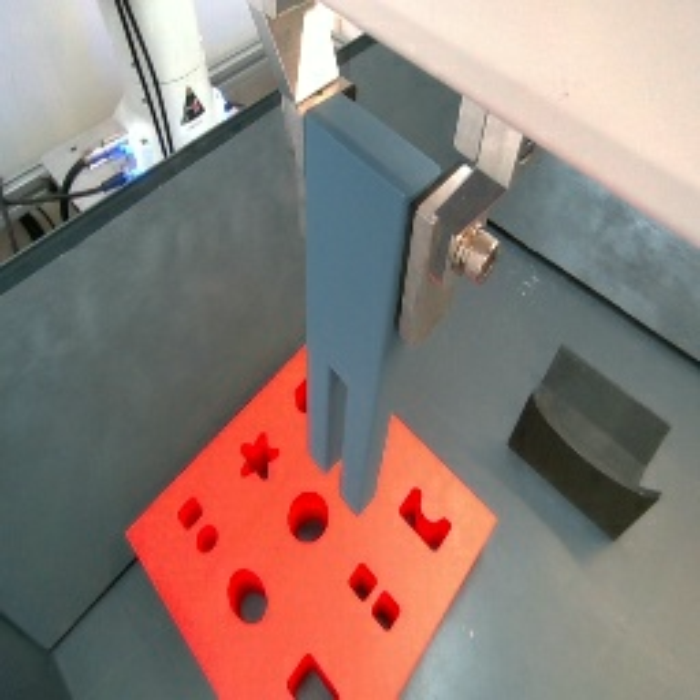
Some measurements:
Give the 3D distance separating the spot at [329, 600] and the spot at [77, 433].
Approximately 246 millimetres
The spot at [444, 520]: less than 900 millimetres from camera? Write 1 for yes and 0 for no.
1
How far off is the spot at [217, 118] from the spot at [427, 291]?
Approximately 592 millimetres
